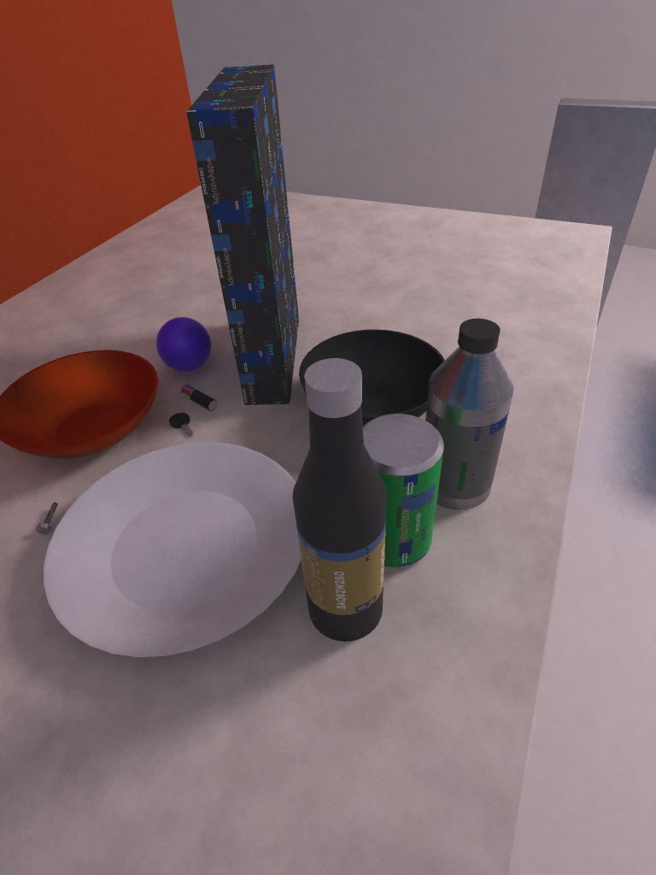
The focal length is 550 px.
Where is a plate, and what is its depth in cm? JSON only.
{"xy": [173, 549], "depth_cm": 48.6}
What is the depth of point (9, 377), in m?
0.704
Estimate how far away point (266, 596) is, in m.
0.426
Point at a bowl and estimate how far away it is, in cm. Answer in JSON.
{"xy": [78, 403], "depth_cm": 64.7}
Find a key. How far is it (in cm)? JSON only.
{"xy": [181, 422], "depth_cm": 61.4}
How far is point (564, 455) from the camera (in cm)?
55.2
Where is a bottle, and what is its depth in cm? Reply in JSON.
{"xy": [340, 507], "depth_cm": 32.0}
